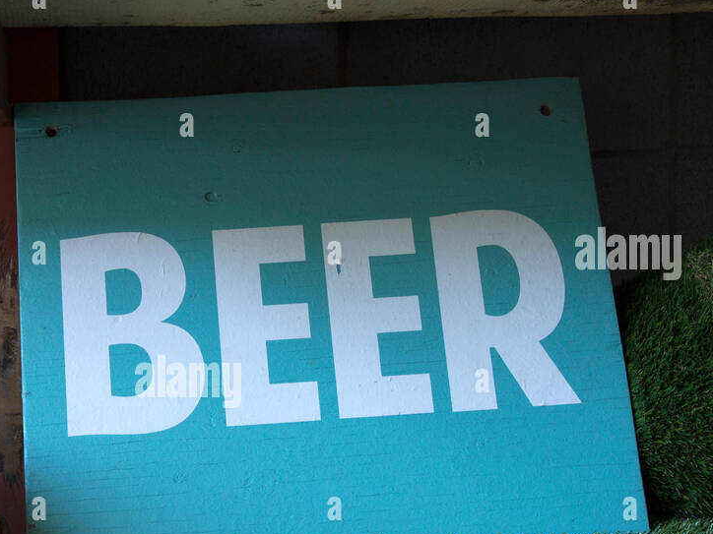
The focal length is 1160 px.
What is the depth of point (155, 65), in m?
1.352
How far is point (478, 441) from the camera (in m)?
1.216
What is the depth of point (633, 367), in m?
1.239
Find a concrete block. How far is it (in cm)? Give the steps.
Location: (534, 54)
Edges: (347, 38), (670, 82)
Span in the image = √((670 - 347)² + (82 - 38)²) = 326 px
True span ≈ 38.5 cm
Distance = focal length × true span / span in the image = 1160 × 38.5 / 326 = 137.0 cm
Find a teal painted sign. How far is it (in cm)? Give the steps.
Location: (312, 325)
Edges: (26, 325), (615, 320)
Span in the image = √((615 - 26)² + (325 - 320)²) = 589 px
True span ≈ 62.7 cm
Distance = focal length × true span / span in the image = 1160 × 62.7 / 589 = 123.5 cm
